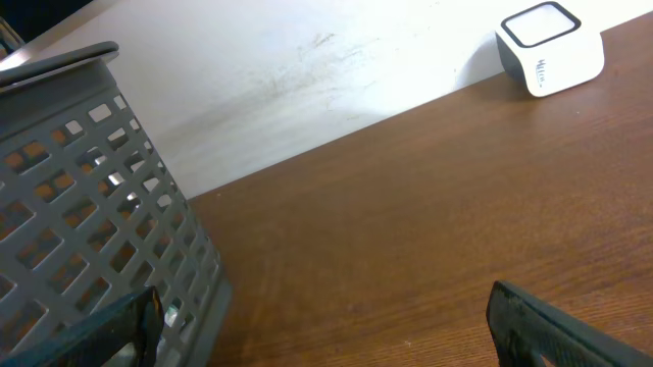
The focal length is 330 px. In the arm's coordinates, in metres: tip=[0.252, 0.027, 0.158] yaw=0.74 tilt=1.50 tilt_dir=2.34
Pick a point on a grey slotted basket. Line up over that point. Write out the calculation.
Grey slotted basket: at (103, 234)
Spot straight below the gripper: below the picture
Gap right in the picture ≈ -0.211 m
Gap up in the picture ≈ 0.151 m
Picture right, in the arm's axes = (cos(yaw), sin(yaw)) = (cos(0.74), sin(0.74)) = (0.738, 0.674)
Picture up, in the arm's axes = (-sin(yaw), cos(yaw)) = (-0.674, 0.738)
Move = gap right × picture right + gap up × picture up = -0.211 × (0.738, 0.674) + 0.151 × (-0.674, 0.738) = (-0.257, -0.031) m
New position = tip + move = (0.252, 0.027) + (-0.257, -0.031) = (-0.005, -0.004) m
Distance to move = √((-0.257)² + (-0.031)²) = 0.259 m
Lined up before moving (within 0.02 m)? 0.259 ≥ 0.02, so no
